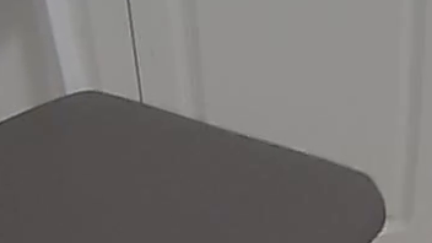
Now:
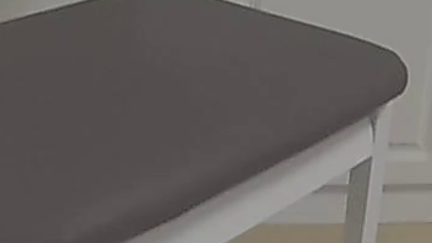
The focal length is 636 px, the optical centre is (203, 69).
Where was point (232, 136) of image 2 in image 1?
out of view
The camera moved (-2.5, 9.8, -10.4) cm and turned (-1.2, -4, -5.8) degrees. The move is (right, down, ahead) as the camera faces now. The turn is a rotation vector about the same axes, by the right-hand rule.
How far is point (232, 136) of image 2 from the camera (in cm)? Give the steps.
Match in image 1: out of view, so can't triangulate
Depth by eye ≈ 42.8 cm
